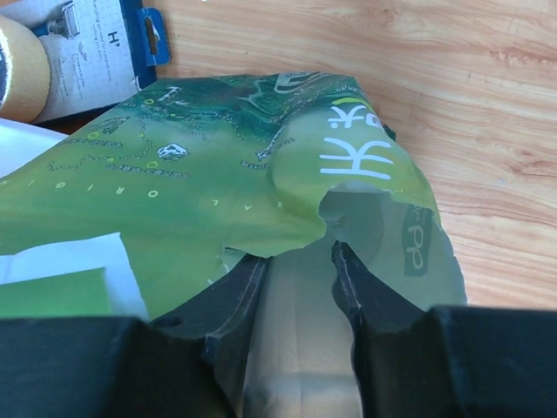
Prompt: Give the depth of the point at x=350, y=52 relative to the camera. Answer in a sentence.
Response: I'd say 31.6 cm.

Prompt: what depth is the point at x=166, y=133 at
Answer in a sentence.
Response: I'd estimate 19.7 cm.

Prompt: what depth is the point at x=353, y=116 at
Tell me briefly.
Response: 17.5 cm.

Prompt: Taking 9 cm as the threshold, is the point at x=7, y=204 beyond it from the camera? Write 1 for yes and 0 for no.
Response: 1

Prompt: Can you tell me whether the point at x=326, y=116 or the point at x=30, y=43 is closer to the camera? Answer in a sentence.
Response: Pretty sure it's the point at x=326, y=116.

